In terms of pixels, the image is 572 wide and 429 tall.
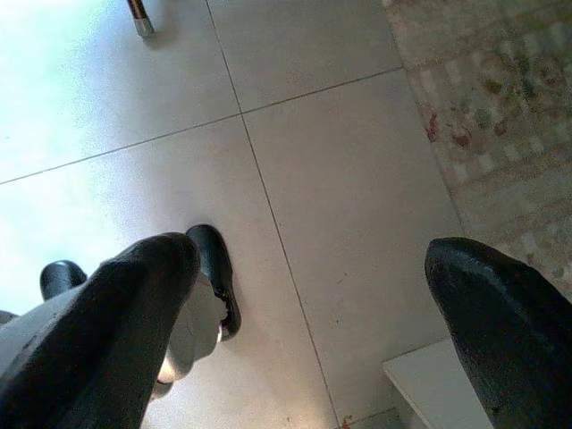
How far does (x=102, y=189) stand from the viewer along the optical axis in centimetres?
60.0

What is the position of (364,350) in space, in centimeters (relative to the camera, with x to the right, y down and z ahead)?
(13.8, 24.9, 64.1)

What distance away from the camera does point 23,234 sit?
1.927 feet

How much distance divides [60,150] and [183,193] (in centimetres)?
21.0

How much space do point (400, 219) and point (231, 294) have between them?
1.057 ft

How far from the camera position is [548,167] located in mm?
661

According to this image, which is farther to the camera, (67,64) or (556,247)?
(556,247)

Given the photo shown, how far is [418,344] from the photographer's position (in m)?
0.645

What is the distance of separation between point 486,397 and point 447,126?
0.651 metres

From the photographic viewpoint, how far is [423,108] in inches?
25.33

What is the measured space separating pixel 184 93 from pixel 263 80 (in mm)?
134

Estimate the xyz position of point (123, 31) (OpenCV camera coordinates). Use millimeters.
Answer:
(-269, -295, 593)

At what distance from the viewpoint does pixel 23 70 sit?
22.89 inches

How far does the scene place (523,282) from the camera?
0.226ft

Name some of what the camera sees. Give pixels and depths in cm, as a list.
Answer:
- tiled floor (340, 179): 63.0 cm

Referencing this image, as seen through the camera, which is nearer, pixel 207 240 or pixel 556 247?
pixel 207 240

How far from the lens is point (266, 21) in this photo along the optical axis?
0.615m
